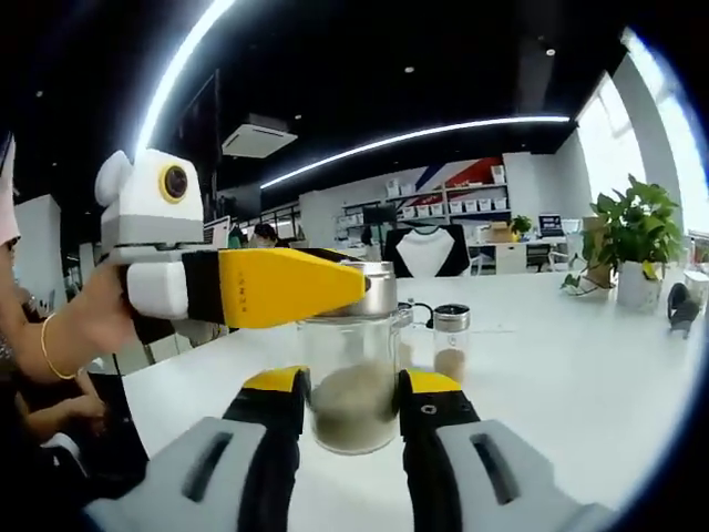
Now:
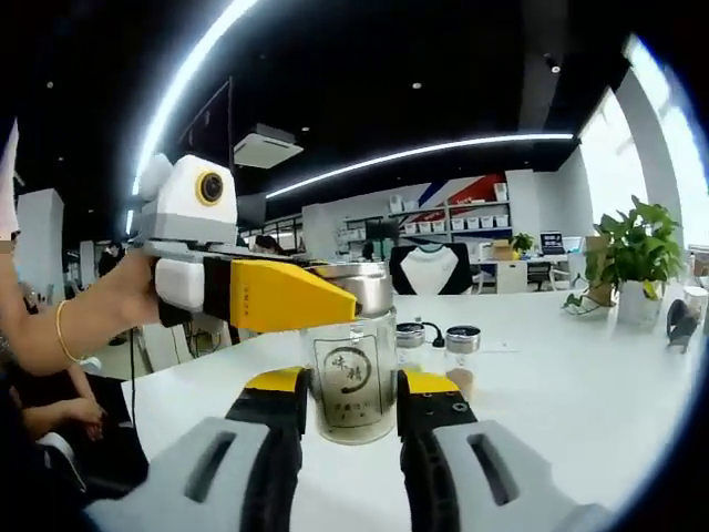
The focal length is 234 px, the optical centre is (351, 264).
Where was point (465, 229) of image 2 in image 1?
[464, 212]
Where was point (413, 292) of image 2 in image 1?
[410, 274]
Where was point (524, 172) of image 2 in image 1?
[521, 154]
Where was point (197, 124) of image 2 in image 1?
[187, 119]
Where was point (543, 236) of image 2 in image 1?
[542, 218]
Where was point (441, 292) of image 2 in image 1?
[437, 274]
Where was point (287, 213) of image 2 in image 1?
[284, 201]
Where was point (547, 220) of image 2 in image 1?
[546, 202]
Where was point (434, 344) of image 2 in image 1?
[428, 325]
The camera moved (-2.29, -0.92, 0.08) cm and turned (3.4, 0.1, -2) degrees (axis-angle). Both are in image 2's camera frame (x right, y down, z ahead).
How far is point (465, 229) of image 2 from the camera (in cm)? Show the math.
Match in image 1: (464, 212)
Lens distortion: too large to triangulate
Estimated depth ≈ 447.2 cm
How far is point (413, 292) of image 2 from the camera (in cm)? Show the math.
Match in image 1: (410, 274)
Lens distortion: small
Without the rotation = (410, 274) rotated by (-3.4, -0.1, 2) degrees = (409, 290)
Disparity in x = 409 - 413 = -4 px, too small to triangulate
Estimated depth ≈ 121.2 cm
